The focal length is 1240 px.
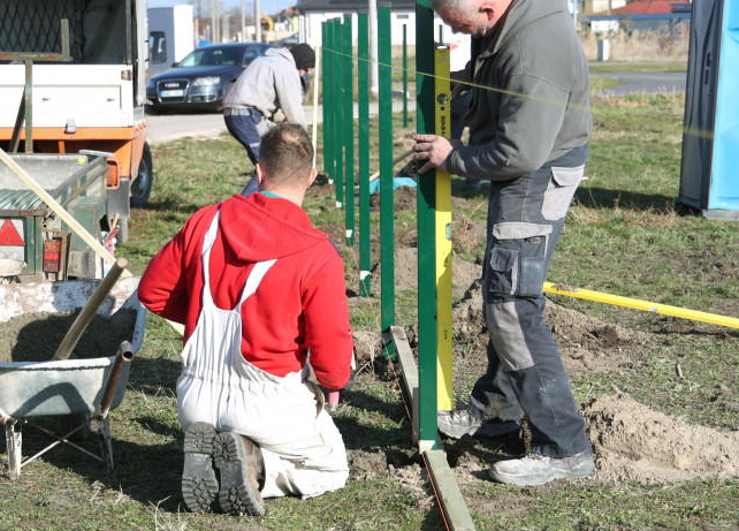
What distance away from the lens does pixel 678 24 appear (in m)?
78.6

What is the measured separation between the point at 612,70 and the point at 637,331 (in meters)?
43.5

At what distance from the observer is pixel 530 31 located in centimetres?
454

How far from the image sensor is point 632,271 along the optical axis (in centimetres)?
937

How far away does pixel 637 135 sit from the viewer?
21.1 meters

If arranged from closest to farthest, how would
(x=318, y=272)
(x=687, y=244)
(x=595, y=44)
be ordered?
(x=318, y=272)
(x=687, y=244)
(x=595, y=44)

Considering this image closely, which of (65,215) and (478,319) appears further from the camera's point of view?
(478,319)

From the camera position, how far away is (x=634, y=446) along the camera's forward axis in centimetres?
505

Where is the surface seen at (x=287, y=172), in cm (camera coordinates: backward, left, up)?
(-443, 29, 33)

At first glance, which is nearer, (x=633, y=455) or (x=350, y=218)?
(x=633, y=455)

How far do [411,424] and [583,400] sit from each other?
3.00 feet

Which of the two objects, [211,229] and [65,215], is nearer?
[211,229]

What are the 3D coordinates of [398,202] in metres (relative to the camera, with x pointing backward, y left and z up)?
(-13.14, -0.31, 0.67)

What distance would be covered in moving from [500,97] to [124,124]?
248 inches

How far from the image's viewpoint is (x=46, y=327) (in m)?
5.41

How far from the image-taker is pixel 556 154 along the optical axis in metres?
4.75

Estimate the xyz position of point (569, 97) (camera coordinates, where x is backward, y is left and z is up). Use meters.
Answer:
(-4.62, -0.75, 0.63)

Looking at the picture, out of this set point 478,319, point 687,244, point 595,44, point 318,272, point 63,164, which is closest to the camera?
point 318,272

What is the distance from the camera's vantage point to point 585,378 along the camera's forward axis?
6428 millimetres

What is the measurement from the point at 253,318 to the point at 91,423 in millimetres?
1288

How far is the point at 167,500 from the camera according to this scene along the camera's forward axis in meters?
4.70

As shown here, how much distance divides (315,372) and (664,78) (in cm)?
3921

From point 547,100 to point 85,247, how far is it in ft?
12.2
